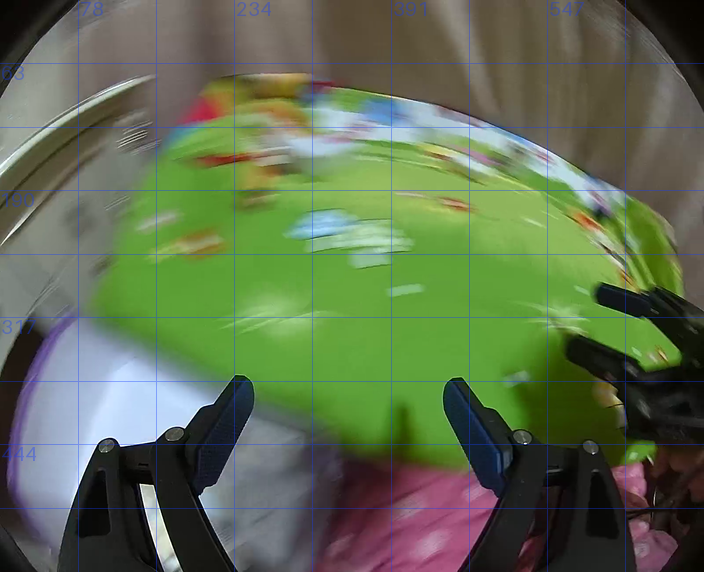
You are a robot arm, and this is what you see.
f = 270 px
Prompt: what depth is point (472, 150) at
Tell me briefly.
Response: Point (472, 150) has a depth from the camera of 46.3cm.

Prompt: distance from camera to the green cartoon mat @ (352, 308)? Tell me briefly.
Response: The z-distance from the camera to the green cartoon mat @ (352, 308) is 19.7cm.

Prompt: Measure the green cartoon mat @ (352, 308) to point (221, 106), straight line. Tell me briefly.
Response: A string stretched from the green cartoon mat @ (352, 308) to point (221, 106) would measure 32.0cm.

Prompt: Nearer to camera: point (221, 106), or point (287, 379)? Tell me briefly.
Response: Depth-wise, of point (221, 106) and point (287, 379), the nearer is point (287, 379).

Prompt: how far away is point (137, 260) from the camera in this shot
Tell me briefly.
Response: From the lens, point (137, 260) is about 17.5cm away.

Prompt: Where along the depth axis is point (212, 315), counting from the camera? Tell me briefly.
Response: The range from the camera to point (212, 315) is 17.7cm.

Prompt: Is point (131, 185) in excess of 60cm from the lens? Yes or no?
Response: no

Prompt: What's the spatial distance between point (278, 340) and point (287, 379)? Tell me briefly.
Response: The Euclidean distance from point (278, 340) to point (287, 379) measures 2.8cm.

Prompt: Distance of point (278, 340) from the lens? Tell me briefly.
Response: The camera is separated from point (278, 340) by 17.7cm.

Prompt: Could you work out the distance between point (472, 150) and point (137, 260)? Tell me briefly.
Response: From point (472, 150) to point (137, 260) it is 60.2cm.

